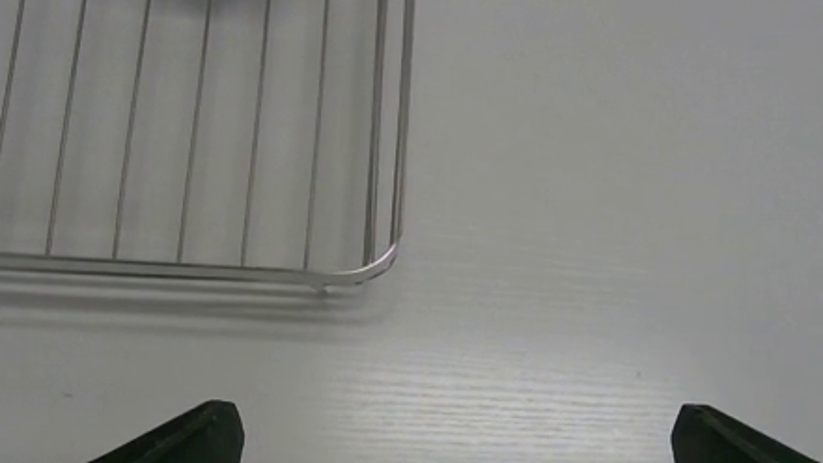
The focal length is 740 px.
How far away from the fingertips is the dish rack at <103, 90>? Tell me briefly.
About 32.3cm.
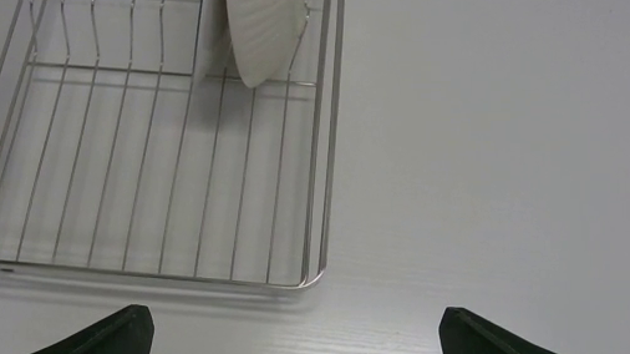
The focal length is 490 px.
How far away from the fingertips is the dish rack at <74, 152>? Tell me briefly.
About 38.5cm.
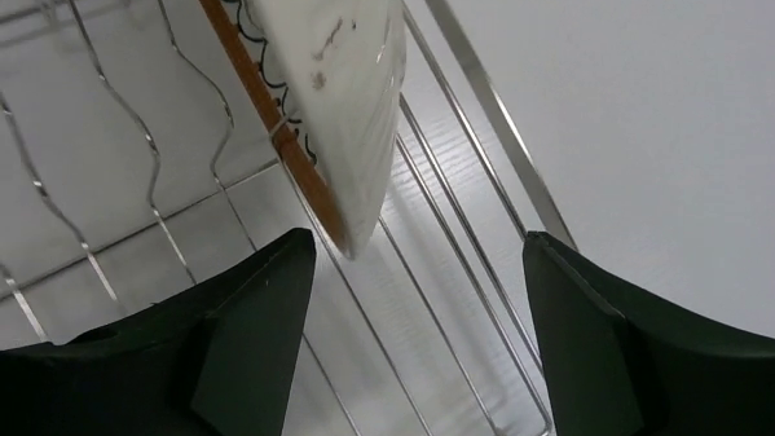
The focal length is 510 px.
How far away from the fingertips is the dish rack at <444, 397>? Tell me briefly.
About 16.7cm.
